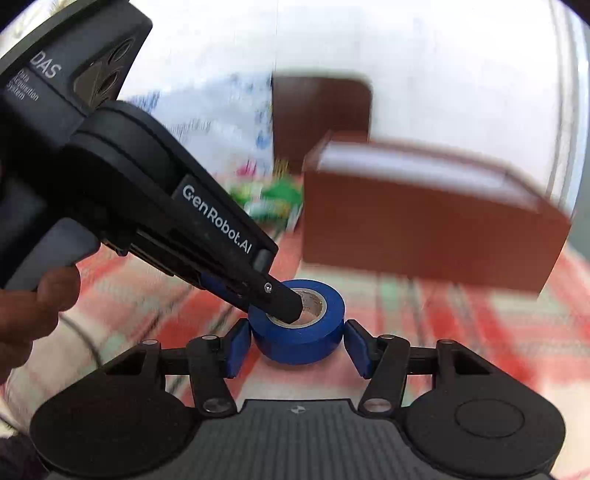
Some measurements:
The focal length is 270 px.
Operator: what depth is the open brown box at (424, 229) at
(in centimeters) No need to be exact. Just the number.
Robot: 22
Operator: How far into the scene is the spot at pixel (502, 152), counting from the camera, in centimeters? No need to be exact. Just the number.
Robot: 46
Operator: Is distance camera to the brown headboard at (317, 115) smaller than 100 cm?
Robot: yes
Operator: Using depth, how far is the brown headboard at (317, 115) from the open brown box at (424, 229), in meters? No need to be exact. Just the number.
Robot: 0.41
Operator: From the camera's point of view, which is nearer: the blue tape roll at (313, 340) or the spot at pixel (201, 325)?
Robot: blue tape roll at (313, 340)
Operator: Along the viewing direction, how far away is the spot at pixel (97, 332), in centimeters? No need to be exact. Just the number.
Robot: 17
